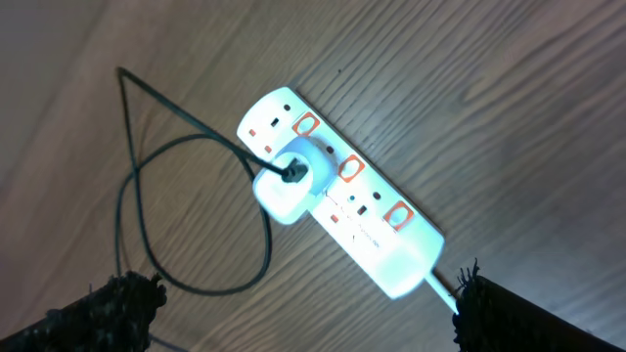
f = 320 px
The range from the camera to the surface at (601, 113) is 22 cm.
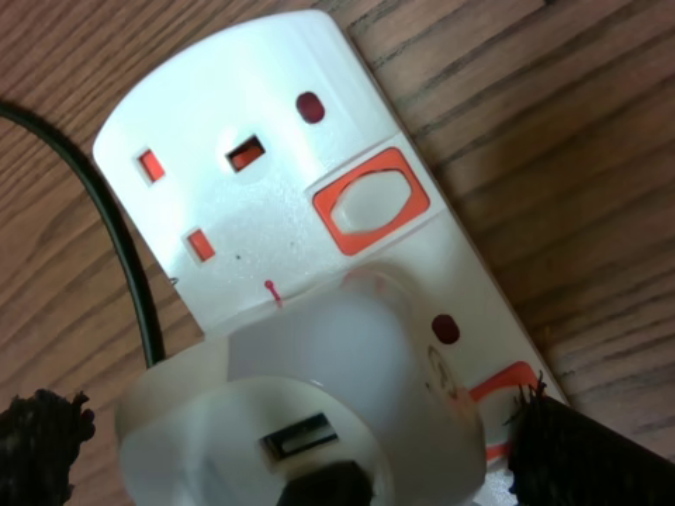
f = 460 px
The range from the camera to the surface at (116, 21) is 13 cm.
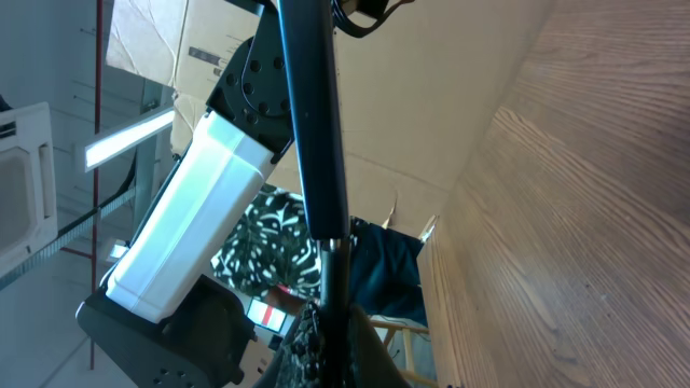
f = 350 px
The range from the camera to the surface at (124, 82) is 335 cm.
